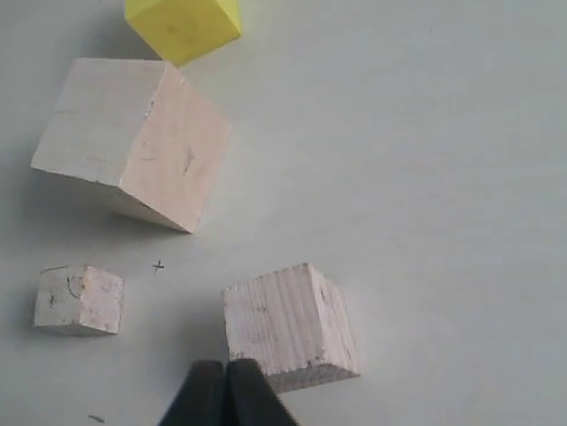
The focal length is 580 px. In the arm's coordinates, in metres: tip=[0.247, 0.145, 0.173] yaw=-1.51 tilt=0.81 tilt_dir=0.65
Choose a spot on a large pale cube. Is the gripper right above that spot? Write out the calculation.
Large pale cube: pixel (286, 320)
Where the gripper would land: (415, 413)
Gap right in the image ≈ -0.048 m
Gap up in the image ≈ 0.042 m
Image right, in the arm's axes = (cos(yaw), sin(yaw)) = (cos(-1.51), sin(-1.51)) = (0.061, -0.998)
Image up, in the arm's axes = (-sin(yaw), cos(yaw)) = (0.998, 0.061)
Move = gap right · image right + gap up · image up = -0.048 · (0.061, -0.998) + 0.042 · (0.998, 0.061) = (0.039, 0.050) m
Target = tip + move = (0.247, 0.145) + (0.039, 0.050) = (0.286, 0.195) m
Length of the move = √(0.039² + 0.050²) = 0.063 m
Lined up (within 0.02 m)? 0.063 ≥ 0.02, so no
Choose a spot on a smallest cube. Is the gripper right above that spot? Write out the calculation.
Smallest cube: pixel (80, 297)
Where the gripper would land: (415, 413)
Gap right in the image ≈ -0.192 m
Gap up in the image ≈ 0.068 m
Image right, in the arm's axes = (cos(yaw), sin(yaw)) = (cos(-1.51), sin(-1.51)) = (0.061, -0.998)
Image up, in the arm's axes = (-sin(yaw), cos(yaw)) = (0.998, 0.061)
Move = gap right · image right + gap up · image up = -0.192 · (0.061, -0.998) + 0.068 · (0.998, 0.061) = (0.056, 0.196) m
Target = tip + move = (0.247, 0.145) + (0.056, 0.196) = (0.303, 0.341) m
Length of the move = √(0.056² + 0.196²) = 0.204 m
Lined up (within 0.02 m)? 0.204 ≥ 0.02, so no
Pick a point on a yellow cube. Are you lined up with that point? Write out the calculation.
Yellow cube: pixel (185, 20)
Where the gripper would land: (415, 413)
Gap right in the image ≈ -0.128 m
Gap up in the image ≈ 0.259 m
Image right, in the arm's axes = (cos(yaw), sin(yaw)) = (cos(-1.51), sin(-1.51)) = (0.061, -0.998)
Image up, in the arm's axes = (-sin(yaw), cos(yaw)) = (0.998, 0.061)
Move = gap right · image right + gap up · image up = -0.128 · (0.061, -0.998) + 0.259 · (0.998, 0.061) = (0.251, 0.144) m
Target = tip + move = (0.247, 0.145) + (0.251, 0.144) = (0.498, 0.289) m
Length of the move = √(0.251² + 0.144²) = 0.289 m
Lined up (within 0.02 m)? 0.289 ≥ 0.02, so no
